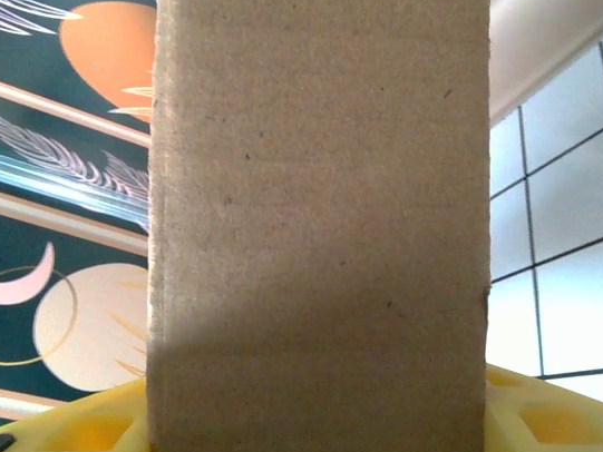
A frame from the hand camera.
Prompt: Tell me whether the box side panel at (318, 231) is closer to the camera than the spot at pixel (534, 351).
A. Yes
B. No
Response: A

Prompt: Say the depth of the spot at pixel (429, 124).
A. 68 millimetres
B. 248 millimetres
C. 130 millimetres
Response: A

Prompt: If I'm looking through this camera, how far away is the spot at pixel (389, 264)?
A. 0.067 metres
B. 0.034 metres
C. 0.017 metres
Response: A

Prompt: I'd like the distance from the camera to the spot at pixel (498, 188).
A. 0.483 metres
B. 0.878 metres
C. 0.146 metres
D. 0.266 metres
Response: A

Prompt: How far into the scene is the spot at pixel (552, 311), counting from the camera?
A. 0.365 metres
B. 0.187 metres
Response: A

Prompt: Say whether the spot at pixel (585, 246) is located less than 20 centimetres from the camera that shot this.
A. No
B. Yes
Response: A

